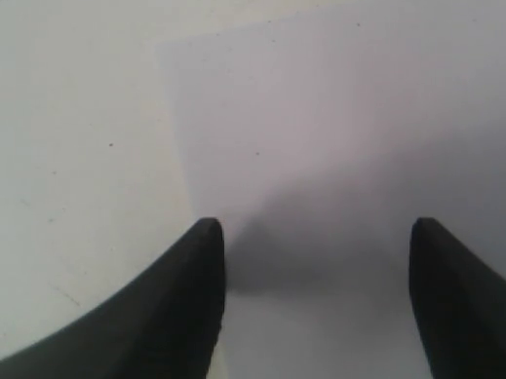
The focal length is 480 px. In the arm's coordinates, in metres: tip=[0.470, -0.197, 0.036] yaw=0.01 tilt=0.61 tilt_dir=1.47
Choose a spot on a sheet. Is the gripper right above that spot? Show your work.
Sheet: at (390, 108)
Where the gripper would land: (313, 252)
Gap right in the picture ≈ 0.021 m
Gap up in the picture ≈ 0.040 m
Picture right, in the arm's axes = (cos(yaw), sin(yaw)) = (cos(0.01), sin(0.01)) = (1.000, 0.010)
Picture up, in the arm's axes = (-sin(yaw), cos(yaw)) = (-0.010, 1.000)
Move = gap right × picture right + gap up × picture up = 0.021 × (1.000, 0.010) + 0.040 × (-0.010, 1.000) = (0.021, 0.040) m
Goal = tip + move = (0.470, -0.197) + (0.021, 0.040) = (0.491, -0.157) m
Length of the move = √(0.021² + 0.040²) = 0.045 m
Lined up (within 0.02 m)? 0.045 ≥ 0.02, so no
